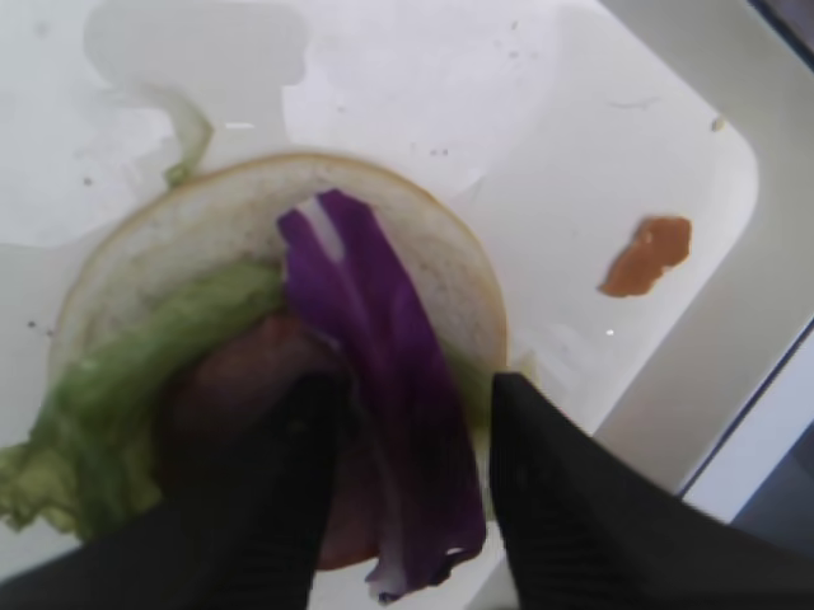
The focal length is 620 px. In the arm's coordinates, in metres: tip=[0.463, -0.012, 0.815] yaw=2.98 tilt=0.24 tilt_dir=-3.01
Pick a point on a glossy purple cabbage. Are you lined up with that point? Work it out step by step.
Glossy purple cabbage: at (380, 421)
Where the gripper would land: (413, 419)
Error right in the image ~ -0.008 m
Error up in the image ~ 0.006 m
Image right, in the arm's axes = (cos(yaw), sin(yaw)) = (cos(2.98), sin(2.98)) = (-0.987, 0.161)
Image up, in the arm's axes = (-sin(yaw), cos(yaw)) = (-0.161, -0.987)
Move = error right * image right + error up * image up = -0.008 * (-0.987, 0.161) + 0.006 * (-0.161, -0.987) = (0.007, -0.007) m
Target = tip + move = (0.463, -0.012) + (0.007, -0.007) = (0.470, -0.019) m
Length of the move = sqrt(0.007**2 + (-0.007)**2) = 0.010 m
Lined up (within 0.02 m)? 0.010 < 0.02, so yes
